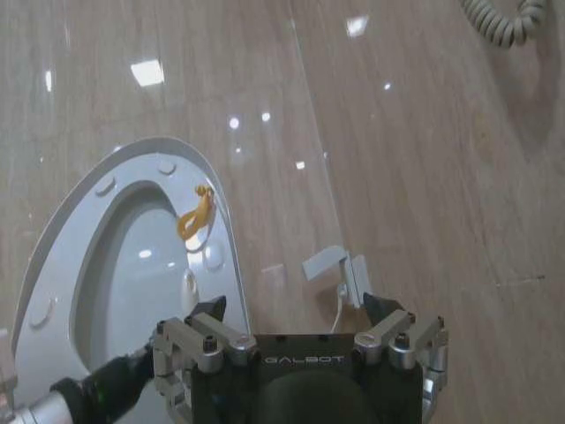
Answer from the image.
(1) Does the raised lid located at [84, 220] fall at a range of less than 30 in from the camera?
Solution: Yes
(2) What's the camera's distance to the point at [267, 67]?
Solution: Around 40.4 in
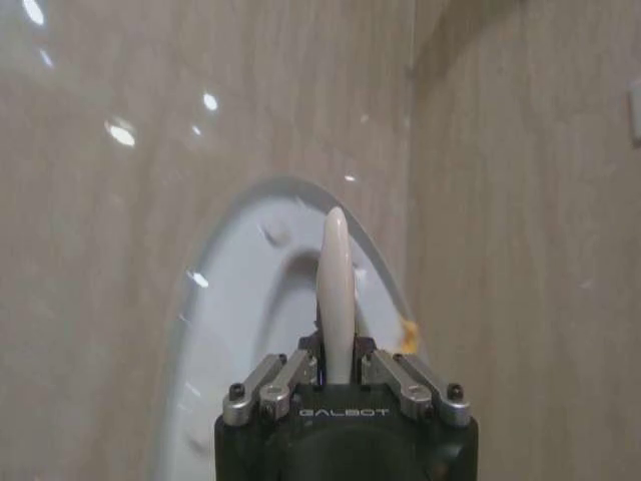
(3) Does the toilet brush located at [336, 292] fall at a range of less than 10 in from the camera?
Solution: Yes
(4) What's the camera's distance to the point at [342, 363]?
Solution: Around 7.0 in
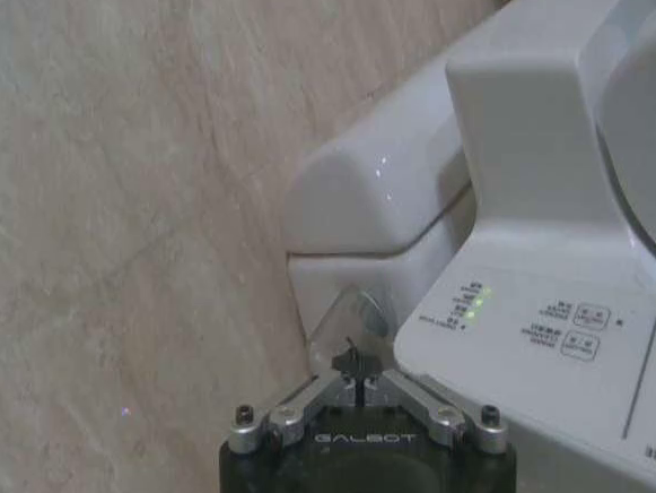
(5) Does the point at [645, 468] fall at a range of less than 10 in from the camera?
Solution: Yes
(6) What's the camera's distance to the point at [430, 412]?
Solution: Around 5.1 in
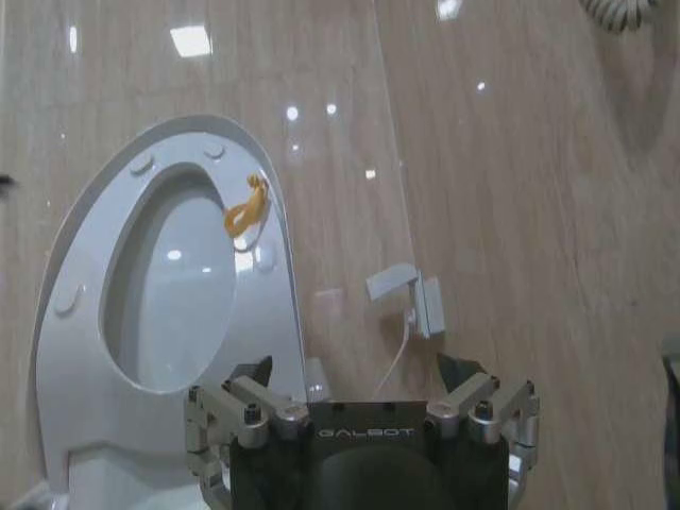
(7) Does the toilet lid located at [56, 255] fall at a range of less than 9 in from the camera?
Solution: No
(8) What's the camera's distance to the point at [507, 346]?
Solution: Around 20.1 in
